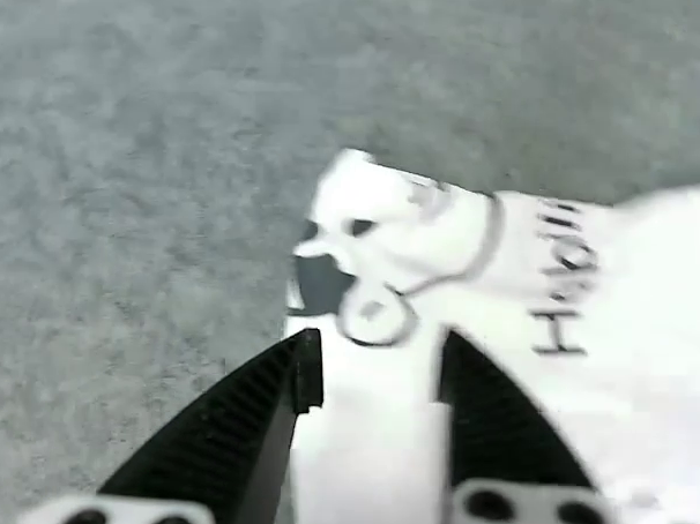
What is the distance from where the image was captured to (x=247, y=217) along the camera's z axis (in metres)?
0.194

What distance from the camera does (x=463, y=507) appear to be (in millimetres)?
75

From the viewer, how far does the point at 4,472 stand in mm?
183

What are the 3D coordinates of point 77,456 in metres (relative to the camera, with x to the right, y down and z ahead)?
(-0.097, 0.069, 0.186)

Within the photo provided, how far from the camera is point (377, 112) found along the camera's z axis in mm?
202

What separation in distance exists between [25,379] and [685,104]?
0.273m

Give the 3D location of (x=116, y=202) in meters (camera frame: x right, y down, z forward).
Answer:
(-0.082, -0.021, 0.184)

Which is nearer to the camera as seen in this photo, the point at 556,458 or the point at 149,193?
the point at 556,458

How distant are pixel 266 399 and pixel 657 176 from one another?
0.192 m

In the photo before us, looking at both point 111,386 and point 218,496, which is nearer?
point 218,496

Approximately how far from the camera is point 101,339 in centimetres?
18.5

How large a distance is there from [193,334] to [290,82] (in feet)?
0.325

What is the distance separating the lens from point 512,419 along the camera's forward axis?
0.098 m

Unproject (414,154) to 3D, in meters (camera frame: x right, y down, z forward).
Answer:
(0.025, -0.042, 0.206)

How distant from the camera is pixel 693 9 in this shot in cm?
21.4

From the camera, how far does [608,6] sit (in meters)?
0.209

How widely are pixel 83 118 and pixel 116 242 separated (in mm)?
44

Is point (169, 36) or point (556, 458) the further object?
point (169, 36)

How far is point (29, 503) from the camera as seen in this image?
185mm

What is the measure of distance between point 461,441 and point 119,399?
14.1 centimetres

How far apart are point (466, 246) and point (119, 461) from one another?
14.7 centimetres
